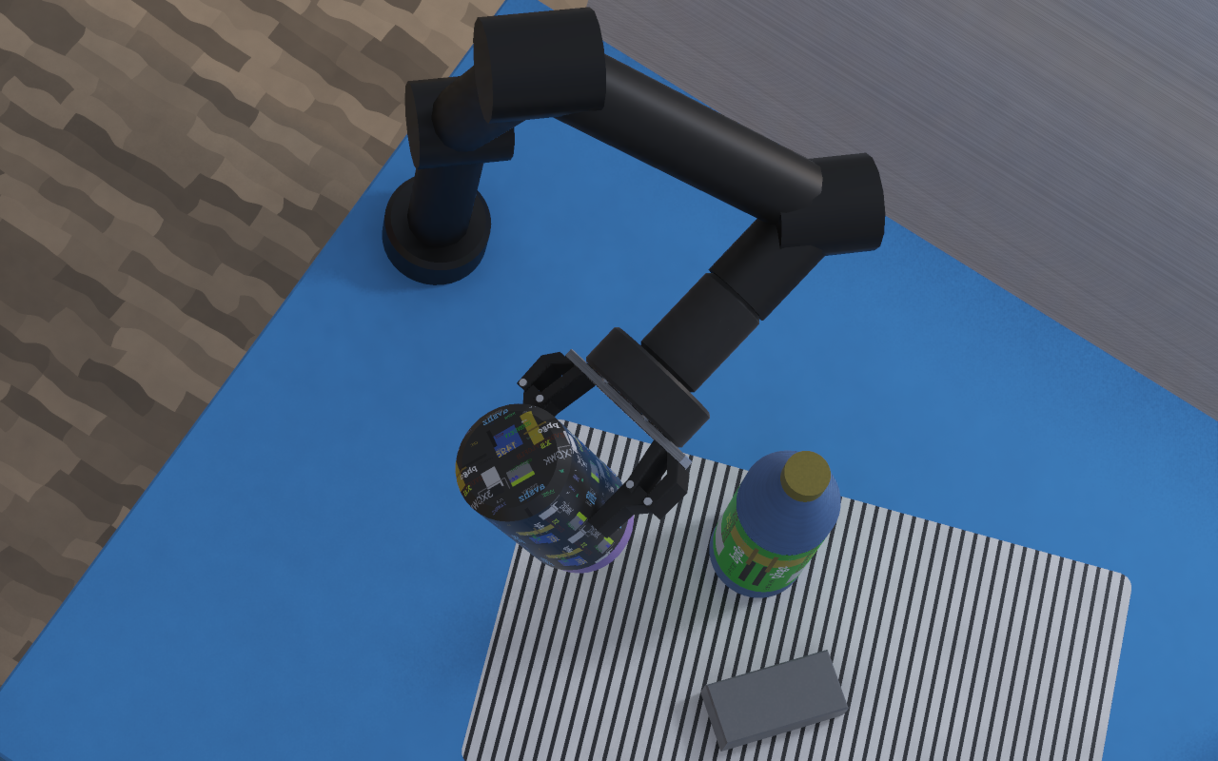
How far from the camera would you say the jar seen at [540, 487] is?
1.55 metres
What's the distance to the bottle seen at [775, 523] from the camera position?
1.81 metres
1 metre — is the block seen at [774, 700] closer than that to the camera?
No
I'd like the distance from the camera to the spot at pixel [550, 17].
1.50 metres
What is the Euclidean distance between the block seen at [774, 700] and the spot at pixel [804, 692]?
0.02 metres
